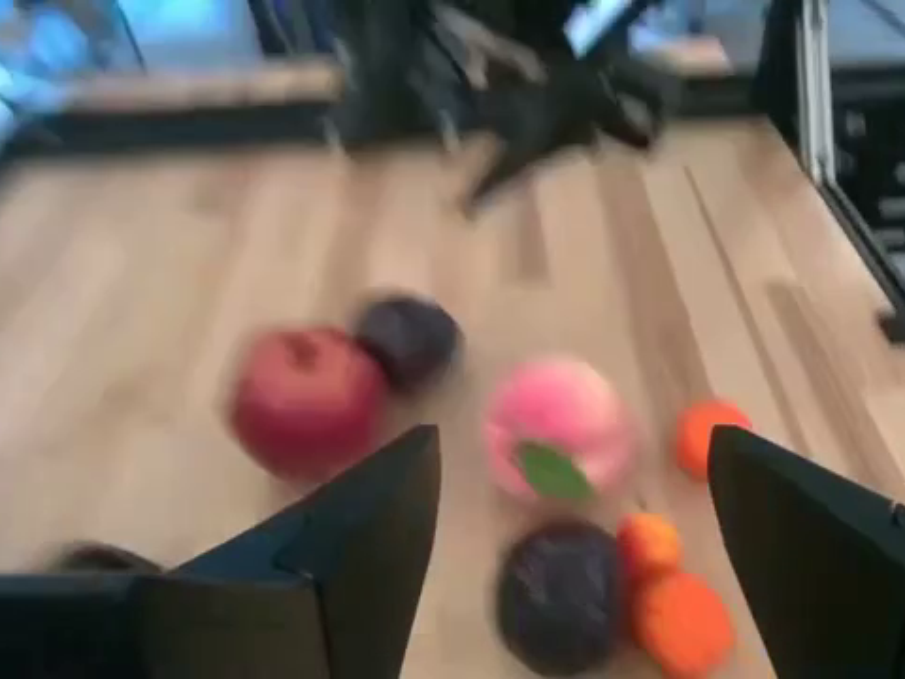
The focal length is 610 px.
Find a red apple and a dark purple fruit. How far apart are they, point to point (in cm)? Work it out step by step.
Red apple: at (310, 397), depth ≈ 29.1 cm
Dark purple fruit: at (560, 606), depth ≈ 24.3 cm
Gap in the image plane ≈ 14.2 cm
Depth gap = 29.1 − 24.3 = 4.8 cm
Distance = √(gap in the image plane² + depth gap²) = √(14.2² + 4.8²) = 15.0 cm
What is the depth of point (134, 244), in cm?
50.6
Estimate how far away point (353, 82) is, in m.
0.577
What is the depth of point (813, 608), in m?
0.075
